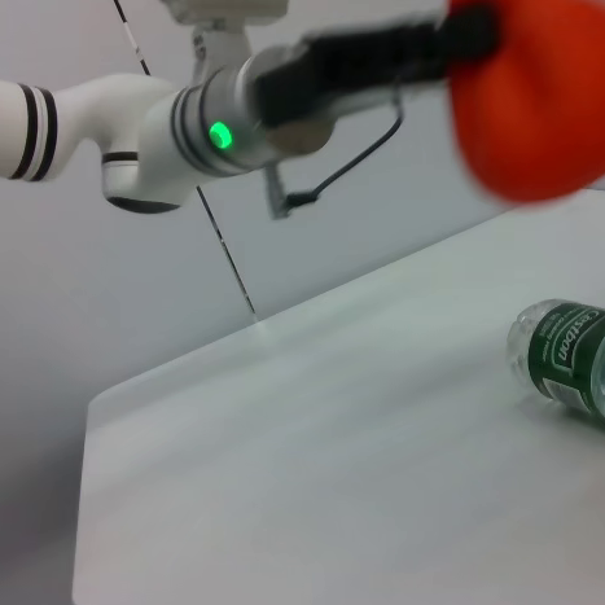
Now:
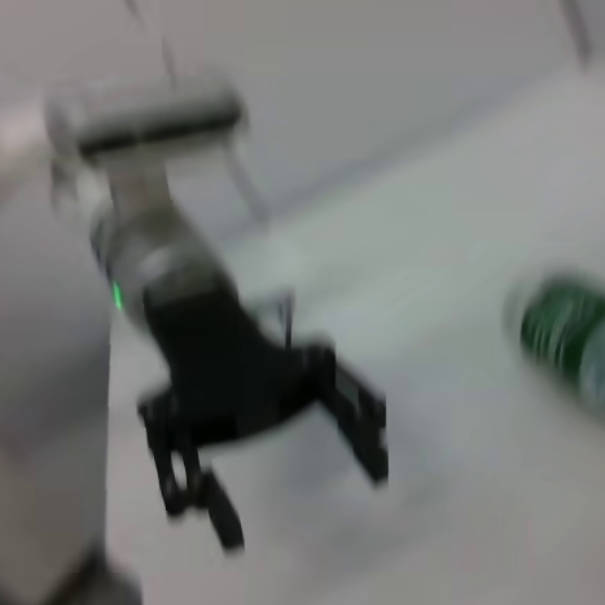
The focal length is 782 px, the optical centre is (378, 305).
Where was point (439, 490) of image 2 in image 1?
[440, 488]
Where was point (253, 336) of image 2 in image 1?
moved
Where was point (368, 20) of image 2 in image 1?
[367, 117]
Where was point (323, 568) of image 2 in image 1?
[318, 560]
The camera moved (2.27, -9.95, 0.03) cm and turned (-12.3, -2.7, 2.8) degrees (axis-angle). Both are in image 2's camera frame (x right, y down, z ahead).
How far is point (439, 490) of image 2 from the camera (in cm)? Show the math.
In image 1: (440, 488)
Lens distortion: small
Without the rotation = (440, 488) rotated by (12.3, 2.7, -2.8) degrees = (480, 313)
Disparity in y = 313 - 490 = -177 px
Pixels from centre = 313 - 305 = 8 px
Depth = (focal length × move down - pixels from centre × move ahead) / disparity = (782 × (-9.95) - 8 × 0.03) / (-177) = (-7780.9 - 0.24) / (-177) = -7781.14 / (-177) = 44.0 cm
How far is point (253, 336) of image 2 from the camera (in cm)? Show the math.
In image 1: it moved, so can't triangulate
Estimated depth ≈ 37.6 cm
